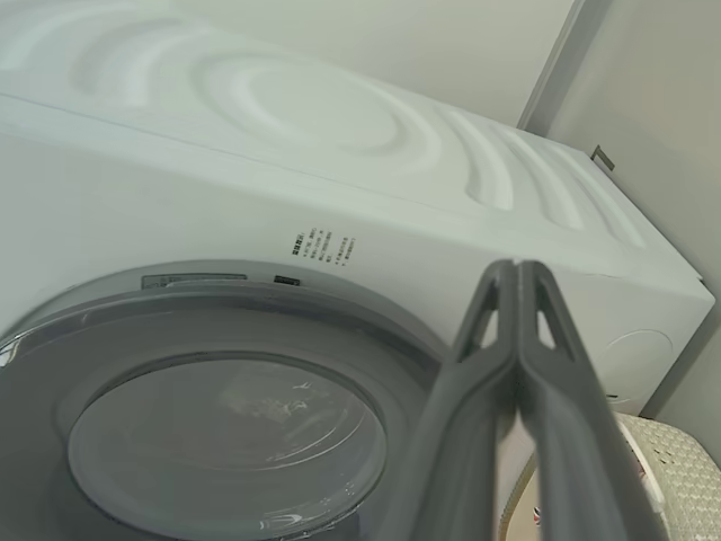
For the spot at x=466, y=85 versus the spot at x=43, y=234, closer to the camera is the spot at x=43, y=234.
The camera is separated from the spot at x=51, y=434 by 52.1cm.
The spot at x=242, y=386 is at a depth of 52.0cm.
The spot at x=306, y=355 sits 46.7cm from the camera.
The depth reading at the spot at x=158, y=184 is 41.7cm.
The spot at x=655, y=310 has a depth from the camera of 47.5cm.
